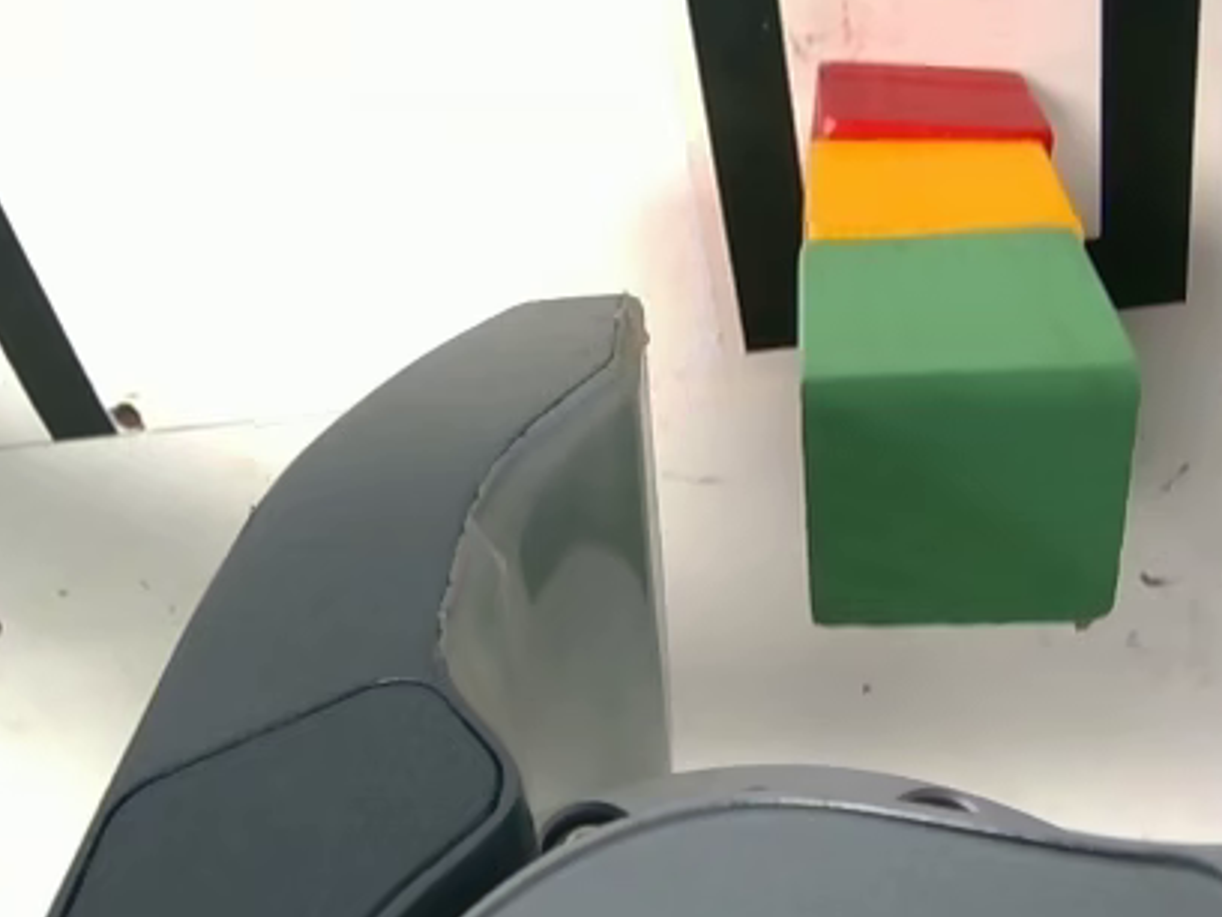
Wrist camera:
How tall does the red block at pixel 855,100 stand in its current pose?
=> 38mm.
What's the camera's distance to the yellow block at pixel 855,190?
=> 188mm.
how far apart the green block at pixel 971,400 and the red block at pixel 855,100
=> 93mm.
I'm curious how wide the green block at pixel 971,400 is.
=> 40mm.
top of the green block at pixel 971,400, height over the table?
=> 118mm.
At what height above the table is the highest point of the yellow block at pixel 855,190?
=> 73mm.
